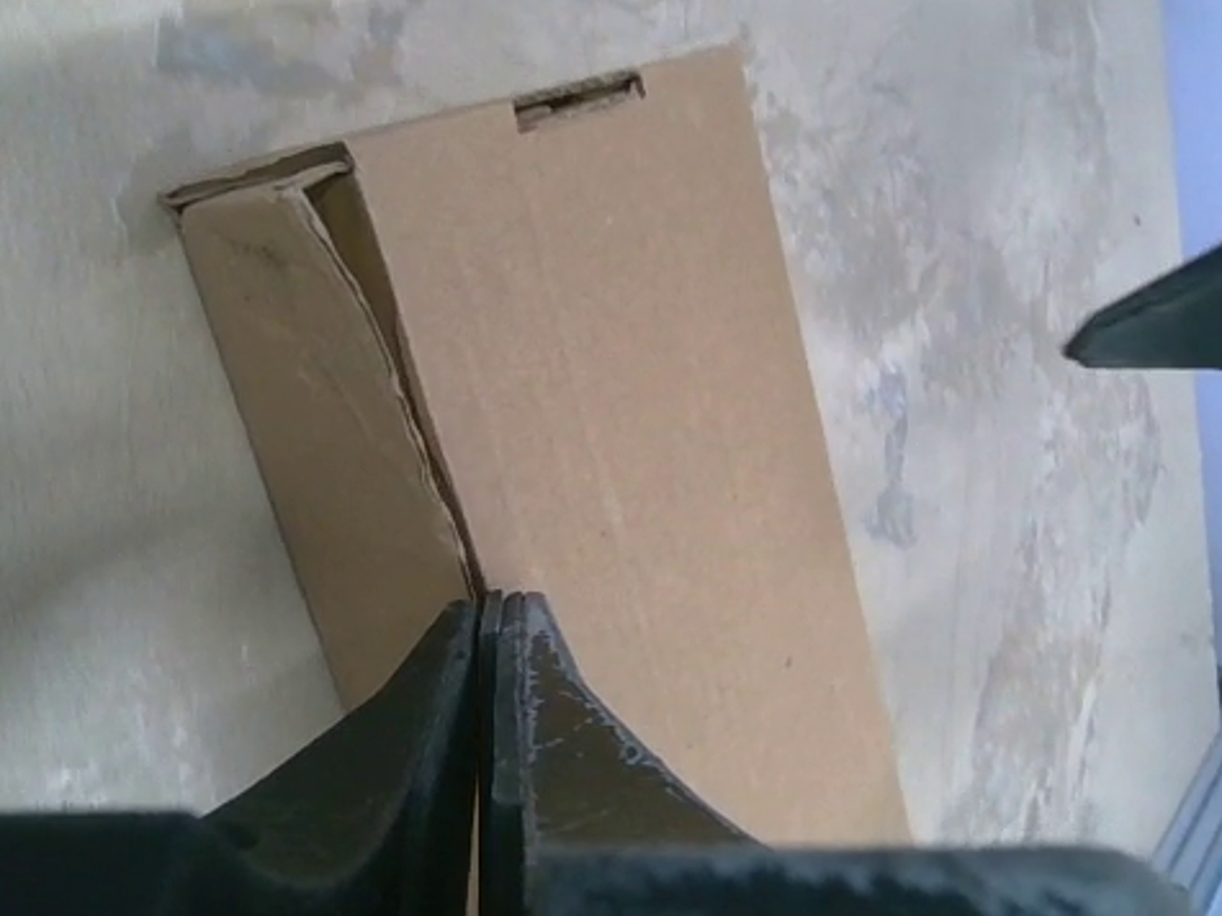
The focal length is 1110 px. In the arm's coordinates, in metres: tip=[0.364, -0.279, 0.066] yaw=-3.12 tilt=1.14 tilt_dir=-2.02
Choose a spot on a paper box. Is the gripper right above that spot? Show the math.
Paper box: at (608, 394)
Where the gripper would land: (341, 598)
Error right in the picture ≈ 0.023 m
Error up in the picture ≈ 0.032 m
Picture right, in the arm's axes = (cos(yaw), sin(yaw)) = (cos(-3.12), sin(-3.12)) = (-1.000, -0.022)
Picture up, in the arm's axes = (-sin(yaw), cos(yaw)) = (0.022, -1.000)
Move = error right * picture right + error up * picture up = 0.023 * (-1.000, -0.022) + 0.032 * (0.022, -1.000) = (-0.022, -0.033) m
Goal = tip + move = (0.364, -0.279) + (-0.022, -0.033) = (0.342, -0.312) m
Length of the move = sqrt((-0.022)^2 + (-0.033)^2) = 0.040 m
Lined up (within 0.02 m)? 0.040 >= 0.02, so no
